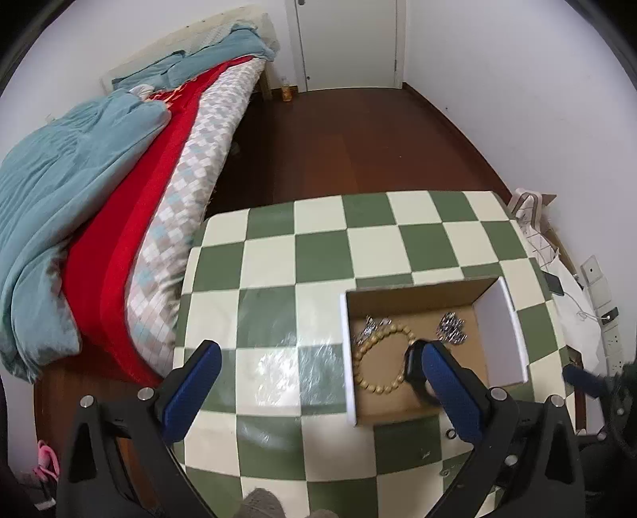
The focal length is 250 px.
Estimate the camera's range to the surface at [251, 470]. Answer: 19.7 cm
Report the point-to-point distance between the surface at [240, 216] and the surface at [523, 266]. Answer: 47.2 cm
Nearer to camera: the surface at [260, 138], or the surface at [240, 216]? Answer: the surface at [240, 216]
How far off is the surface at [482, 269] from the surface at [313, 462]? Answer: 33.2 cm
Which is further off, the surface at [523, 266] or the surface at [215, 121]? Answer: the surface at [215, 121]
